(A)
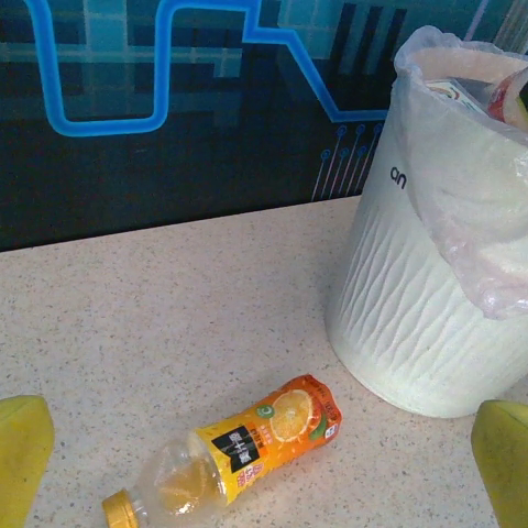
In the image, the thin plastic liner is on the right.
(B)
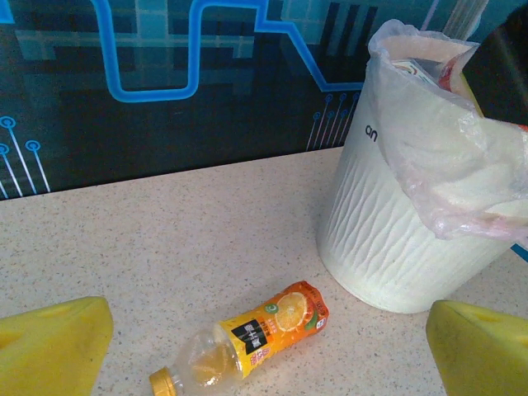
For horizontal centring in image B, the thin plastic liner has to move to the left.
